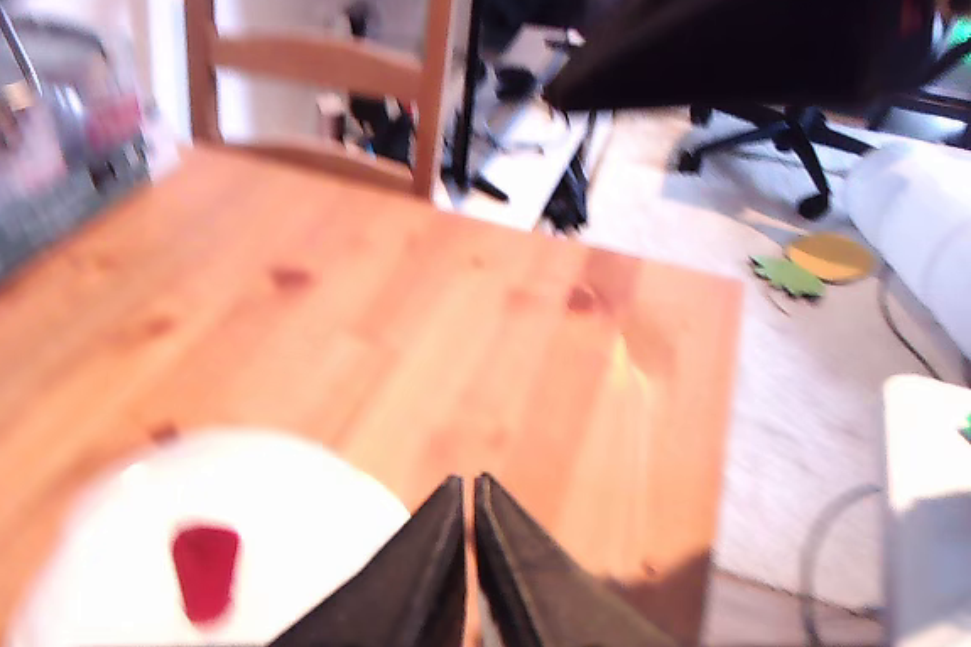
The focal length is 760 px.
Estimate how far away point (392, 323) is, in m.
0.573
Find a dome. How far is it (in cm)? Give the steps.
Position in the image: (211, 593)
Opposite edges: (176, 570), (233, 578)
Size in the image = √((233 - 176)² + (578 - 570)²) = 58 px
Physical size ≈ 2.2 cm
Distance = focal length · physical size / size in the image = 760 · 2.2 / 58 = 28.8 cm
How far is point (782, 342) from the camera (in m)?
1.778
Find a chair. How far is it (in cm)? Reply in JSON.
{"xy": [321, 44], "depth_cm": 82.3}
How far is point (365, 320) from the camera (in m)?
0.573
